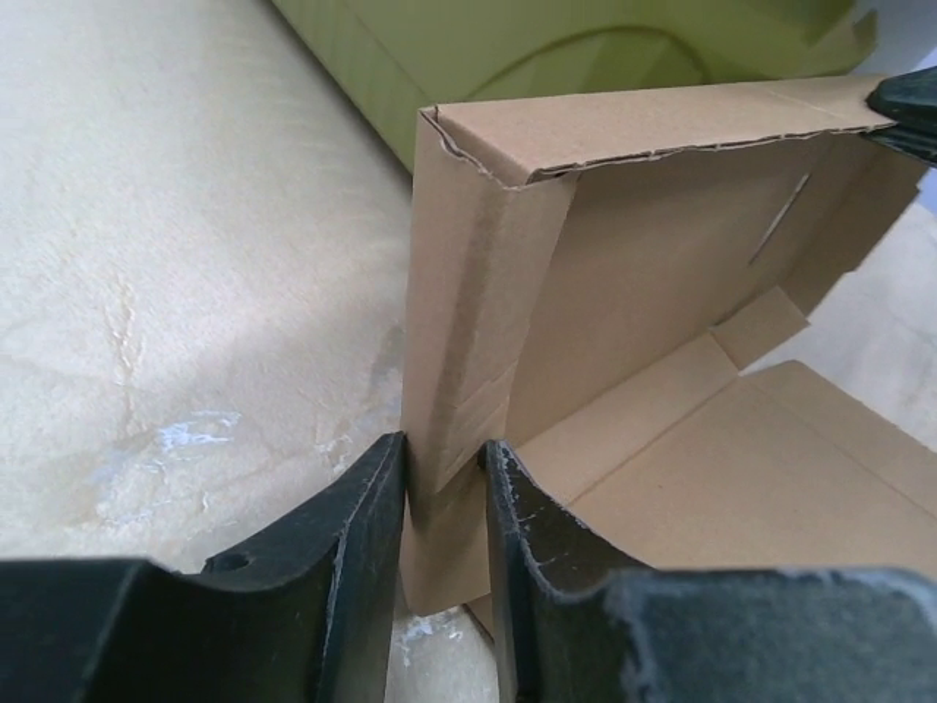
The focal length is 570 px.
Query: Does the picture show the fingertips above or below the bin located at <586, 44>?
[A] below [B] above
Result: A
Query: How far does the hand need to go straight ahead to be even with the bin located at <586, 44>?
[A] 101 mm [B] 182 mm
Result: A
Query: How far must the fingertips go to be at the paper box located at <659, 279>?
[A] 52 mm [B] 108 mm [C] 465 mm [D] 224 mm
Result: B
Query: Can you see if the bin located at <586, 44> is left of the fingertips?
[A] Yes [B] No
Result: B
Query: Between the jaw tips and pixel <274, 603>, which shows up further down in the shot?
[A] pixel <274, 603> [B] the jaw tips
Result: A
